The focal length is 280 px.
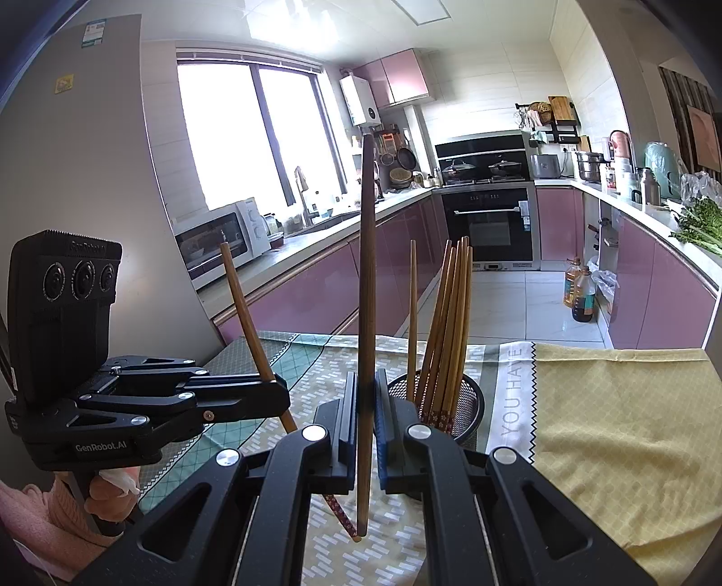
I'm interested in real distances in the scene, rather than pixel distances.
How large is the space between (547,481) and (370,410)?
0.235 ft

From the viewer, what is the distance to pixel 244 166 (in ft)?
4.673

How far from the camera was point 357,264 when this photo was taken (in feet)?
4.156

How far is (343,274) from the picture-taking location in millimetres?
1181

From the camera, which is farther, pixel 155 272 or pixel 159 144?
pixel 159 144

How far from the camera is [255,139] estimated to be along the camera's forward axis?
4.785ft

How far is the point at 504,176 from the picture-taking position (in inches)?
74.75

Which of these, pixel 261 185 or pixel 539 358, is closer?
pixel 539 358

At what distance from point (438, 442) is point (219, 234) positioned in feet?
3.350

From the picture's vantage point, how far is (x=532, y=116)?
1.689 meters

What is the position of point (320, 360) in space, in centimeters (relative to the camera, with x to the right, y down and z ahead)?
(-7.1, 8.0, 45.4)

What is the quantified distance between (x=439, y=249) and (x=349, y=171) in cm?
106.0

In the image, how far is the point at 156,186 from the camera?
43.6cm

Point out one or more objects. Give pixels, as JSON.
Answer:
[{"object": "black mesh holder", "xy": [472, 406]}]

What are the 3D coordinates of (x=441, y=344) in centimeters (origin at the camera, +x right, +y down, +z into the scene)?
(6.3, 2.6, 21.9)

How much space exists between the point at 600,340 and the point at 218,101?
2.673m

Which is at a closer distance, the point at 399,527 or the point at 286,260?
the point at 399,527

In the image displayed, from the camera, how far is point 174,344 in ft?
1.667
